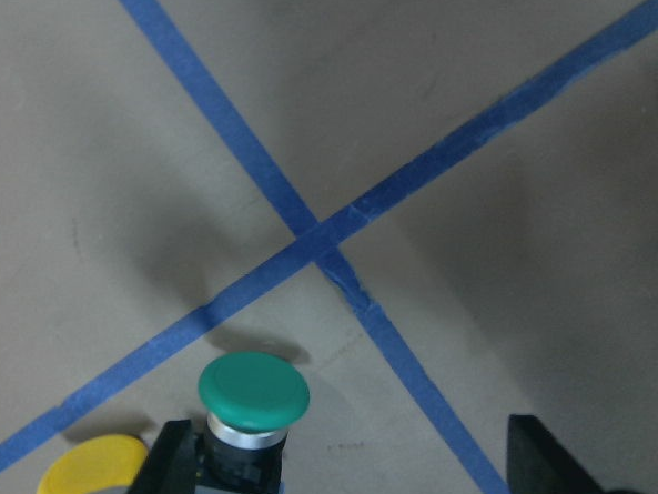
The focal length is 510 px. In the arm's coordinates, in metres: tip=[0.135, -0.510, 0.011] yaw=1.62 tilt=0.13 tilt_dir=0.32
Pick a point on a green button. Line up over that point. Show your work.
Green button: at (254, 392)
Where the gripper would land: (337, 385)
Gap right in the image ≈ -0.029 m
Gap up in the image ≈ 0.005 m
Image right, in the arm's axes = (cos(yaw), sin(yaw)) = (cos(1.62), sin(1.62)) = (-0.049, 0.999)
Image up, in the arm's axes = (-sin(yaw), cos(yaw)) = (-0.999, -0.049)
Move = gap right × image right + gap up × image up = -0.029 × (-0.049, 0.999) + 0.005 × (-0.999, -0.049) = (-0.004, -0.029) m
Goal = tip + move = (0.135, -0.510) + (-0.004, -0.029) = (0.131, -0.539) m
Length of the move = √((-0.004)² + (-0.029)²) = 0.029 m
Already lined up (within 0.02 m)? 0.029 ≥ 0.02, so no
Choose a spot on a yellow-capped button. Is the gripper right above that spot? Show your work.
Yellow-capped button: at (107, 462)
Where the gripper would land: (337, 385)
Gap right in the image ≈ -0.083 m
Gap up in the image ≈ -0.024 m
Image right, in the arm's axes = (cos(yaw), sin(yaw)) = (cos(1.62), sin(1.62)) = (-0.049, 0.999)
Image up, in the arm's axes = (-sin(yaw), cos(yaw)) = (-0.999, -0.049)
Move = gap right × image right + gap up × image up = -0.083 × (-0.049, 0.999) + (-0.024) × (-0.999, -0.049) = (0.028, -0.082) m
Goal = tip + move = (0.135, -0.510) + (0.028, -0.082) = (0.163, -0.592) m
Length of the move = √(0.028² + (-0.082)²) = 0.087 m
Lined up (within 0.02 m)? 0.087 ≥ 0.02, so no
